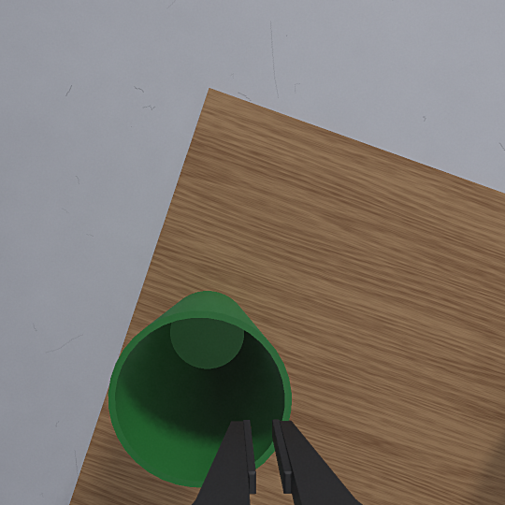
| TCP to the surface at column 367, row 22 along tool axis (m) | 0.167 |
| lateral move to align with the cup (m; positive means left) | 0.028 |
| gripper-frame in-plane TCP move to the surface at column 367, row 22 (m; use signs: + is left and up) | [-0.079, 0.184] |
